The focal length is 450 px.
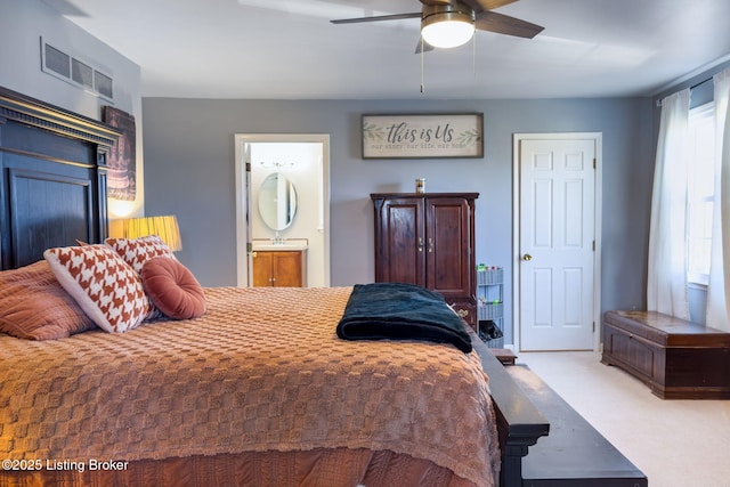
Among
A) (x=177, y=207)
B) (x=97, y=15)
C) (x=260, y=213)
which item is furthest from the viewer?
(x=260, y=213)

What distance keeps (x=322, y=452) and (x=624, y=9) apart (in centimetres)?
275

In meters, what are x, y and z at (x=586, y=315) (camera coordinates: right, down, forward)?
(2.21, 0.71, 4.46)

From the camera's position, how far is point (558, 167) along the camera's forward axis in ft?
14.5

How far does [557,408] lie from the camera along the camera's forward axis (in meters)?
1.96

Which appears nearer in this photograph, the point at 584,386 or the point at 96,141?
the point at 96,141

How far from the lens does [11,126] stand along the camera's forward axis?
80.0 inches

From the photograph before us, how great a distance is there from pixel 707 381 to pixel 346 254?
304 cm

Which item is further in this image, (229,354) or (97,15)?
(97,15)

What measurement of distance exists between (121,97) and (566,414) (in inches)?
133

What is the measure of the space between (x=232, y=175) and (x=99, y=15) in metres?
1.92

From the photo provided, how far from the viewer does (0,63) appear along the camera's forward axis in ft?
6.91

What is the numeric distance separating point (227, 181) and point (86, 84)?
1660mm

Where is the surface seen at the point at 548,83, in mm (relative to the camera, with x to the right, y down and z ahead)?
(1596, -1392, 3916)

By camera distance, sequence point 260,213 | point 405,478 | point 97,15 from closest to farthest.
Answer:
1. point 405,478
2. point 97,15
3. point 260,213

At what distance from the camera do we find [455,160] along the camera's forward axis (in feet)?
14.5

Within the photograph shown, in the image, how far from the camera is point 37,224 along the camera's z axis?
2.18 meters

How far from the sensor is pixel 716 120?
3.38 metres

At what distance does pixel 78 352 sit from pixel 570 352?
4.27 metres

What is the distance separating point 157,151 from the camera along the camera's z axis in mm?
4305

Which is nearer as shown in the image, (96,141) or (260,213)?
(96,141)

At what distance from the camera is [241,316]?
2.06m

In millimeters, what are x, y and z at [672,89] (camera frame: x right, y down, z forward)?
(2759, -1382, 4031)
